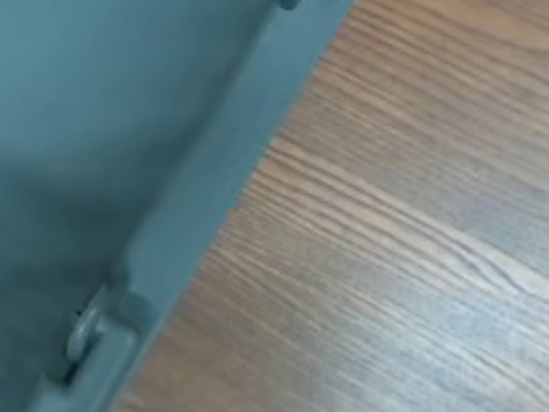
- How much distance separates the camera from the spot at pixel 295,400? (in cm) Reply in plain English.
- From the lens, the spot at pixel 295,400 is about 45.1 cm away.
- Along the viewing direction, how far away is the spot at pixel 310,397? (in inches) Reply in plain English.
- The depth of the spot at pixel 310,397 is 17.8 in.
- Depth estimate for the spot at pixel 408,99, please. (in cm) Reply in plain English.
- The range from the camera to the spot at pixel 408,99 is 47.0 cm.
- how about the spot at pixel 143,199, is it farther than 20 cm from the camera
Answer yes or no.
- Yes.
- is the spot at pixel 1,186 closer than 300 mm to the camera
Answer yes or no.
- No.
